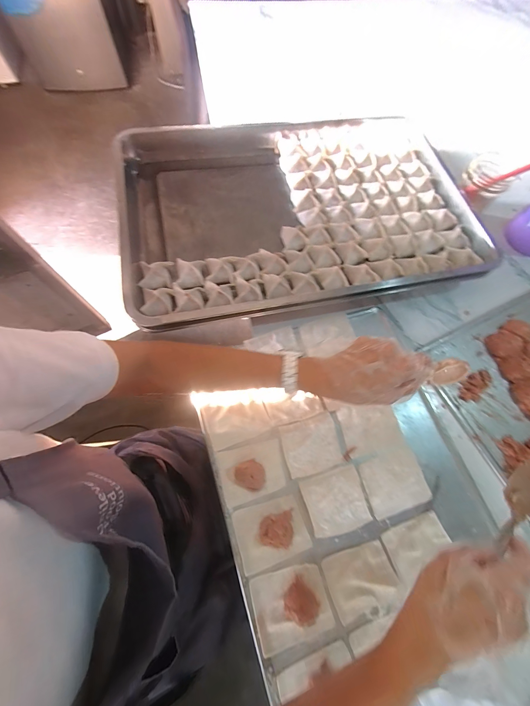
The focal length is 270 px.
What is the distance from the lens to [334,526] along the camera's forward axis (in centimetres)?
35.1

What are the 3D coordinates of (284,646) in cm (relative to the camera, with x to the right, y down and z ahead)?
(2.2, 32.9, 30.6)

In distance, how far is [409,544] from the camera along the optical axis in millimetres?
346

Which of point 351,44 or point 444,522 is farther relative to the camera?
point 351,44

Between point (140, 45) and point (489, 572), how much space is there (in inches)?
119.60

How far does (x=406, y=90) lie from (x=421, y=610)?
1.469m

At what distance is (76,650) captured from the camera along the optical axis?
19.0cm

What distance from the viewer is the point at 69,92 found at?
1.616 metres

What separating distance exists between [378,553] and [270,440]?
0.622 ft

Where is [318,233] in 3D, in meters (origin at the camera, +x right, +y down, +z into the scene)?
(0.089, -0.199, 0.456)

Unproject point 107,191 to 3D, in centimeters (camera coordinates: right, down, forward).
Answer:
(-81.2, -83.2, 140.8)

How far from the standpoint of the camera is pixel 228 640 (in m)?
0.392

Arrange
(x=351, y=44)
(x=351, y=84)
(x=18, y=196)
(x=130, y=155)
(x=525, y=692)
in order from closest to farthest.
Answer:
(x=525, y=692) < (x=130, y=155) < (x=351, y=44) < (x=351, y=84) < (x=18, y=196)

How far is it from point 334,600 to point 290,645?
0.067 m

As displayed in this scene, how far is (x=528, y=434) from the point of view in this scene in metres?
0.406

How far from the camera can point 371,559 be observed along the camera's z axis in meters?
0.339

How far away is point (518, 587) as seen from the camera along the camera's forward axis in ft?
0.721

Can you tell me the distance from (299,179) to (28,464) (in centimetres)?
55.6

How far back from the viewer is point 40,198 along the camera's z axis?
4.641 ft

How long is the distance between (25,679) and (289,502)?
261mm

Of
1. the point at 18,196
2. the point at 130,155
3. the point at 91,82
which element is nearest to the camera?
the point at 130,155

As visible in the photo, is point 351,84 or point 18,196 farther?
point 18,196

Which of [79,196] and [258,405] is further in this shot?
[79,196]
